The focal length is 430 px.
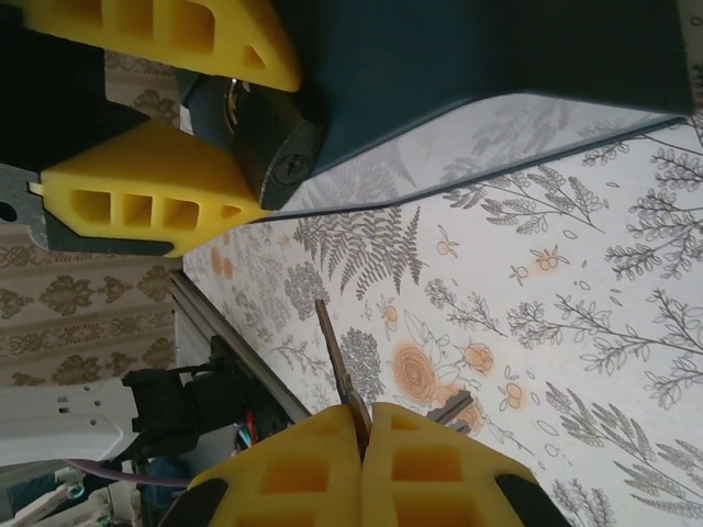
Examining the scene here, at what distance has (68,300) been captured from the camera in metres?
0.667

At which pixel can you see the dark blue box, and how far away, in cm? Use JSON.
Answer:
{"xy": [472, 55], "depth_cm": 8.1}

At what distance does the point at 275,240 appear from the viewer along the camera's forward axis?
420 millimetres

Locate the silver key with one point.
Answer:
(335,357)

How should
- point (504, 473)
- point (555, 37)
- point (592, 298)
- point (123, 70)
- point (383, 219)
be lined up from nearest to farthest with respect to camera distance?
1. point (504, 473)
2. point (555, 37)
3. point (592, 298)
4. point (383, 219)
5. point (123, 70)

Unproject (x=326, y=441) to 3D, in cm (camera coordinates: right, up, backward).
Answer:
(-0.5, -3.1, -7.4)

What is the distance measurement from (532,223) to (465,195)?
0.138 ft

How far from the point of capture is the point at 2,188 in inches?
4.46

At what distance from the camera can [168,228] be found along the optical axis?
0.128 meters

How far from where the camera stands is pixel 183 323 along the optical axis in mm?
718

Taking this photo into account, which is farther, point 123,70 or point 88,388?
point 123,70

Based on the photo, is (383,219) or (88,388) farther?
(88,388)

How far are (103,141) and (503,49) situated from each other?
12.0cm

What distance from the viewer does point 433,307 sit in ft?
0.867

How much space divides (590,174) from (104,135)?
0.614 feet

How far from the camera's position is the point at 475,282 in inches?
9.36

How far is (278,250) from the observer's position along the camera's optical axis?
418 millimetres

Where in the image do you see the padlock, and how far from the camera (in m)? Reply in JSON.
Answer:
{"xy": [280, 154], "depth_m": 0.118}

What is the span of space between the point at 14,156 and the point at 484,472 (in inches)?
5.30

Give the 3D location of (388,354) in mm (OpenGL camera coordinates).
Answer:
(24, -64, -304)
